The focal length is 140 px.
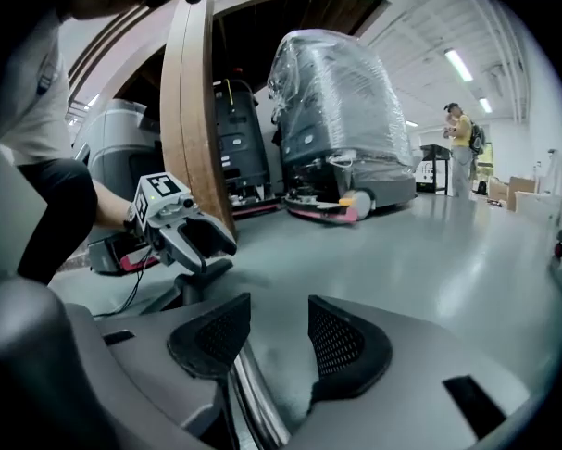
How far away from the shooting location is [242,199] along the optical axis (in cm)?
98.6

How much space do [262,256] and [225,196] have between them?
0.249m

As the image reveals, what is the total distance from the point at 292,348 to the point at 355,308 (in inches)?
6.04

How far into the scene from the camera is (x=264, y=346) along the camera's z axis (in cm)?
15.7

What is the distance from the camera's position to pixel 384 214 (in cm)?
64.5

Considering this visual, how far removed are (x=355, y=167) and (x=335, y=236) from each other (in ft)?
1.025

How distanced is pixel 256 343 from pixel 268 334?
2.4cm

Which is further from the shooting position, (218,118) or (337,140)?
(218,118)

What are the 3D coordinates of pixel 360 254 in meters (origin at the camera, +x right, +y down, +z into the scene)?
(0.218, 0.079, 0.349)

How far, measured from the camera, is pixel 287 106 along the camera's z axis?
64.8 centimetres

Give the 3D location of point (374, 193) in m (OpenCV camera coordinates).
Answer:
(0.433, -0.144, 0.574)

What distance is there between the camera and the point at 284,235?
0.559 m

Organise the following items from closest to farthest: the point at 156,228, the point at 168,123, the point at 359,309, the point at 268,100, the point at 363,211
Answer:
the point at 359,309, the point at 156,228, the point at 168,123, the point at 363,211, the point at 268,100

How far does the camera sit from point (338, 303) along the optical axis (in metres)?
0.072

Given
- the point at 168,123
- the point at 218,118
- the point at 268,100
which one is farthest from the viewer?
the point at 268,100

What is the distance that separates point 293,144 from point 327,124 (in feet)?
0.909

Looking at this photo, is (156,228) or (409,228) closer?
(156,228)

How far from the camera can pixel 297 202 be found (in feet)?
2.445

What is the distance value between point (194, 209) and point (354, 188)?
1.978 ft

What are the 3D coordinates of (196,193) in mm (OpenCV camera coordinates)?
(-247, -92, 369)

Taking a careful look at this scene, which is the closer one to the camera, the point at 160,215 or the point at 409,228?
the point at 160,215

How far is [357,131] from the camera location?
49.1 cm

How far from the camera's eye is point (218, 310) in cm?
7.0
